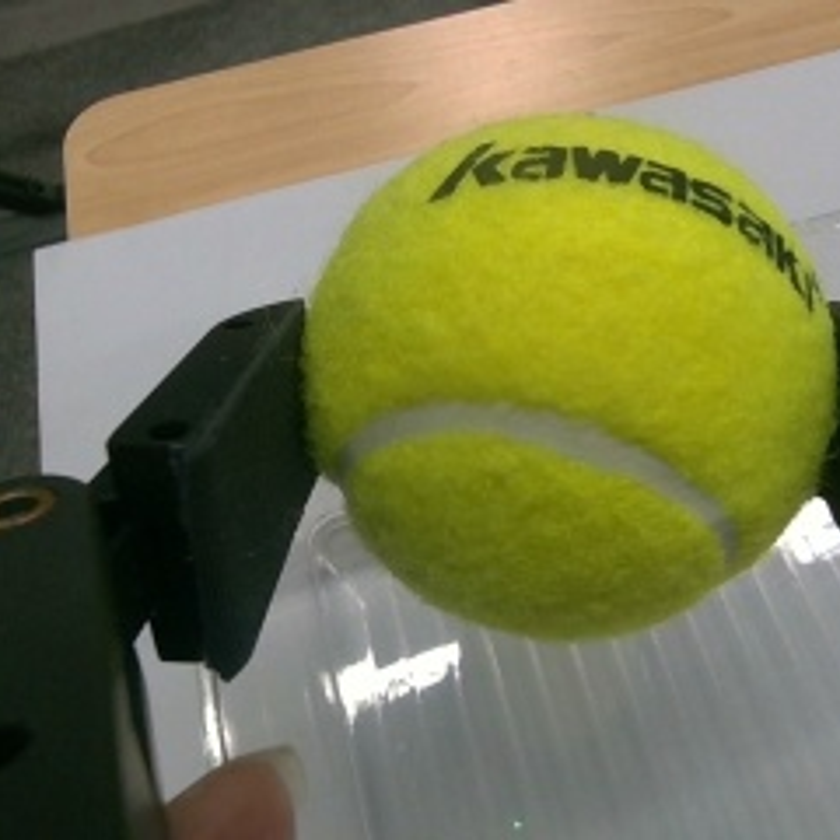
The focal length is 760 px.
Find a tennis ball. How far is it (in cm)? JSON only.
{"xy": [568, 341], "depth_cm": 8.1}
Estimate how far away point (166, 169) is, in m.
0.309
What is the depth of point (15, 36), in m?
1.371
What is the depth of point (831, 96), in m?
0.278
